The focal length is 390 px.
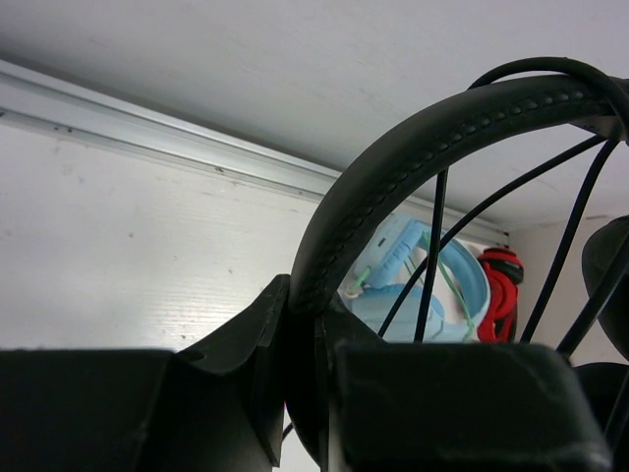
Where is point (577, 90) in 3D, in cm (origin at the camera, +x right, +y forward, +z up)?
(6.4, 9.4, 3.7)

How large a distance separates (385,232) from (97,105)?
33.3 centimetres

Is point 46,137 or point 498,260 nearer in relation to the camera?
point 46,137

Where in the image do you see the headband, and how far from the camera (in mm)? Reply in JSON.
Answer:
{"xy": [393, 163], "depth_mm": 97}

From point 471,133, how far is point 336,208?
38 millimetres

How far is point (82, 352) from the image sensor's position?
0.114 ft

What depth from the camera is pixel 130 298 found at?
34.4cm

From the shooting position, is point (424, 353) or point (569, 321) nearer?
point (424, 353)

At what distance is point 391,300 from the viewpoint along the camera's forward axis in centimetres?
47.2

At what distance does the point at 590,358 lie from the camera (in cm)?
78.0

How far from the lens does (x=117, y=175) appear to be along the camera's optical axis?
34.6cm

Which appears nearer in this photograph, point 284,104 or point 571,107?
point 571,107

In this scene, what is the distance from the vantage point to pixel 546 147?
49.3cm

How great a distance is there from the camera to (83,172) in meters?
0.328

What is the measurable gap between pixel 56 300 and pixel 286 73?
276mm

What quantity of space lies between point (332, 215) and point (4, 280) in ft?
1.006

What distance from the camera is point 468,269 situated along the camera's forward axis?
0.563 m

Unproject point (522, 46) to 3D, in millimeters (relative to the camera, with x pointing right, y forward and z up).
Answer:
(167, 308, 158)
